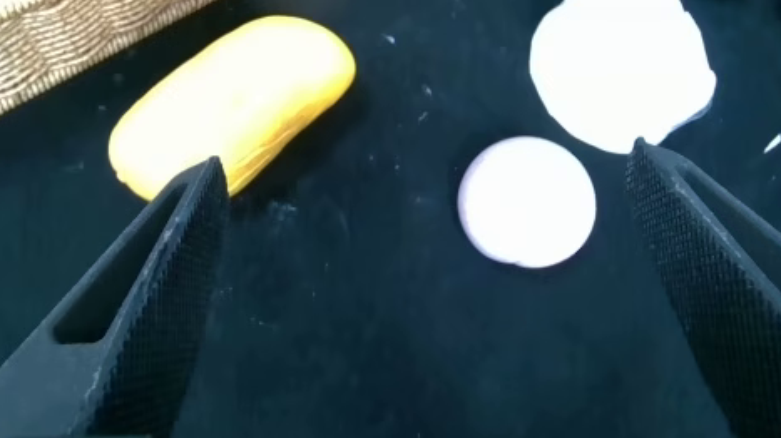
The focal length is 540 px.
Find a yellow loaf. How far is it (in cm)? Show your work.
Position in the image: (250, 92)
Edges: (138, 193), (317, 25)
Size in pixels = sqrt((317 - 138)**2 + (193 - 25)**2) = 245 px
Physical size ~ 11.1 cm
Distance from the camera = focal length * physical size / size in pixels = 540 * 11.1 / 245 = 24.5 cm
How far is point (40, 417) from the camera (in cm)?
6.5
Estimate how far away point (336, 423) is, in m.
0.252
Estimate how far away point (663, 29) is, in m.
0.313
